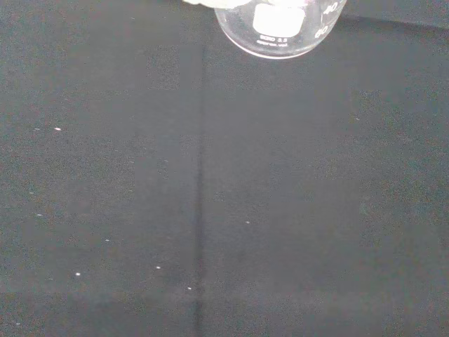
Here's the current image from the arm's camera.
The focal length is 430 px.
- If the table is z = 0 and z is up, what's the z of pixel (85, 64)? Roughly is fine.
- Its height is 0 cm.
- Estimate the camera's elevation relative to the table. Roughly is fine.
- The camera is at 34 cm.
